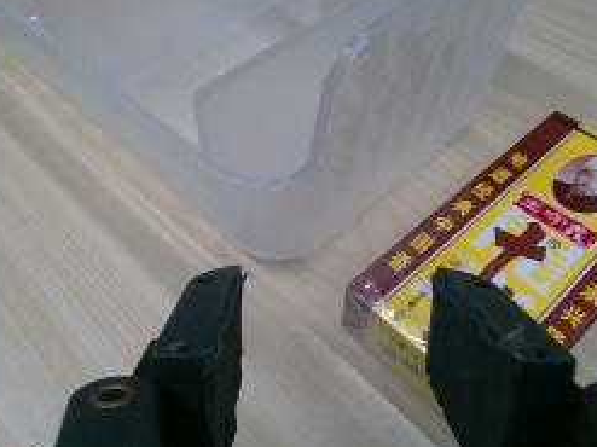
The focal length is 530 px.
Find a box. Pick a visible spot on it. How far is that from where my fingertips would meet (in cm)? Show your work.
Where the fingertips would meet: at (326, 298), depth ~ 11.2 cm
Box: at (547, 237), depth ~ 16.9 cm
Forward = object depth - fingertip depth = 16.9 - 11.2 = 5.7 cm
Right of the fingertips ~ 7.6 cm
Down from the fingertips ~ -1.6 cm
Distance = sqrt(forward**2 + right**2 + down**2) = sqrt(5.7**2 + 7.6**2 + (-1.6)**2) = 9.6 cm
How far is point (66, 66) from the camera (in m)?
0.196
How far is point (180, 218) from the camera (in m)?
0.207
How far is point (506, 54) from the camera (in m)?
0.263
